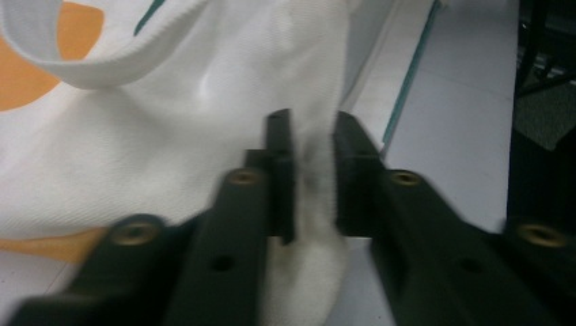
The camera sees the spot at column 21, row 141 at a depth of 14.2cm.
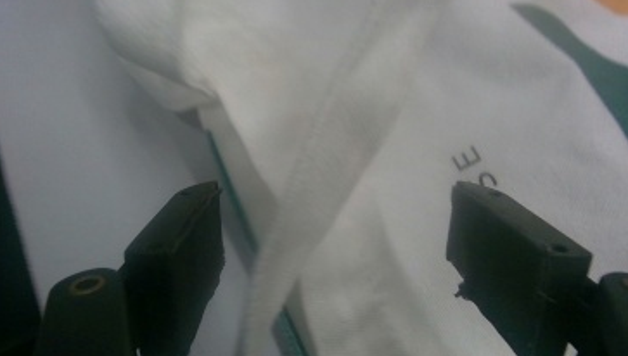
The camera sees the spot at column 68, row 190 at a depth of 14.6cm.
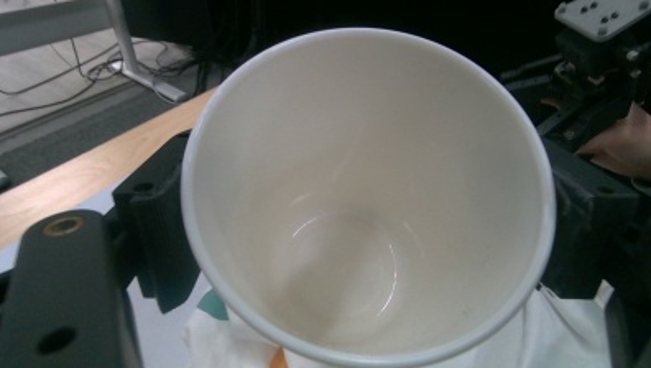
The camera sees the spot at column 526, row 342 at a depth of 28.8cm.
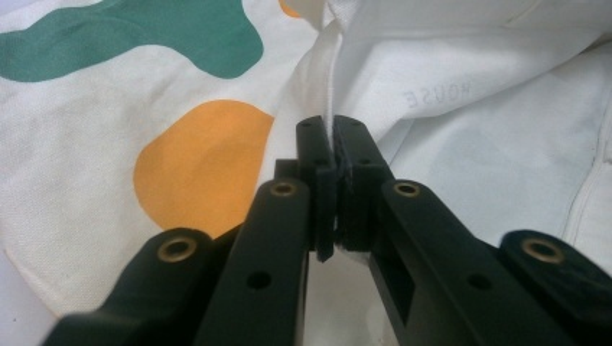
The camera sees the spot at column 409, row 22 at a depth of 16.9cm.
